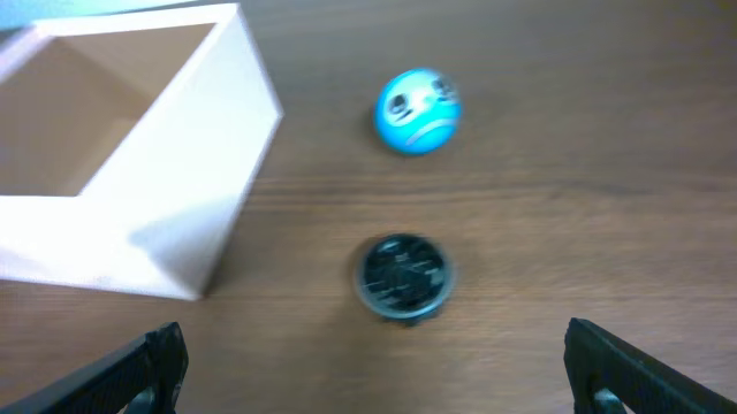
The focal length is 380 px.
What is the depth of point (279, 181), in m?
0.303
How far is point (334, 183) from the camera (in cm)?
29.1
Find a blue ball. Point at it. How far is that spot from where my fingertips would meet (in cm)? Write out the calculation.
Where the fingertips would meet: pixel (364, 342), depth ≈ 9.5 cm
Blue ball: pixel (418, 105), depth ≈ 25.1 cm
Ahead = object depth - fingertip depth = 25.1 - 9.5 = 15.6 cm
Right of the fingertips ≈ 3.6 cm
Down from the fingertips ≈ -10.2 cm
Distance = √(ahead² + right² + down²) = √(15.6² + 3.6² + (-10.2)²) = 19.0 cm
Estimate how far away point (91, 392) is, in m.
0.065
